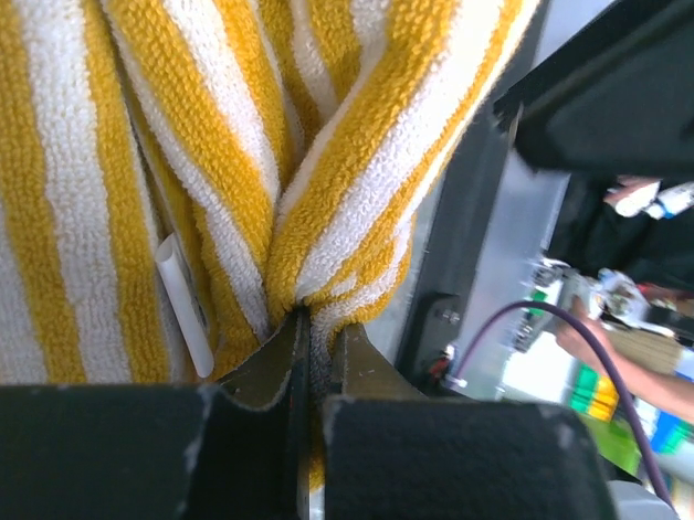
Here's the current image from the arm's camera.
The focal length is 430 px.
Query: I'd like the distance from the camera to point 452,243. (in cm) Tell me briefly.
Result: In this image, the depth of point 452,243 is roughly 32.3cm.
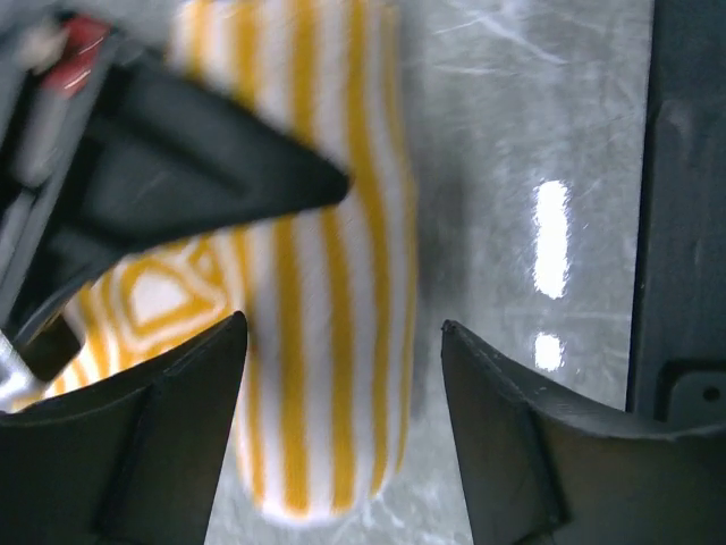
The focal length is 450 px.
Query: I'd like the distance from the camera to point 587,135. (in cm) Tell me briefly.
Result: In this image, the depth of point 587,135 is roughly 17.6cm.
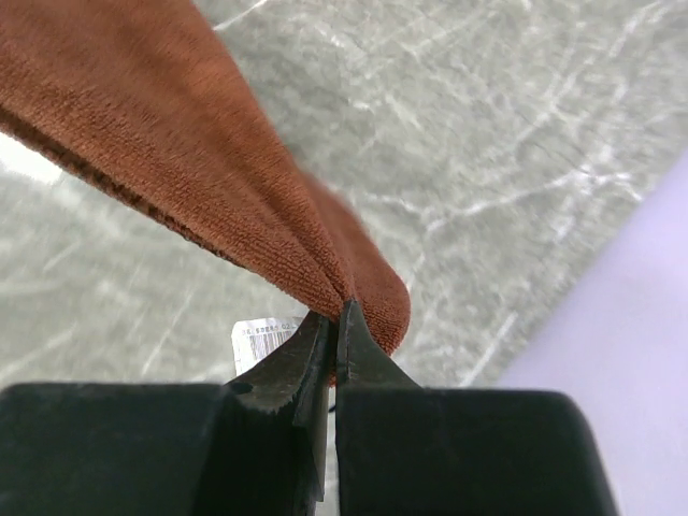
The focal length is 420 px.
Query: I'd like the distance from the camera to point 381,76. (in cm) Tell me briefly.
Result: In this image, the depth of point 381,76 is roughly 32.3cm.
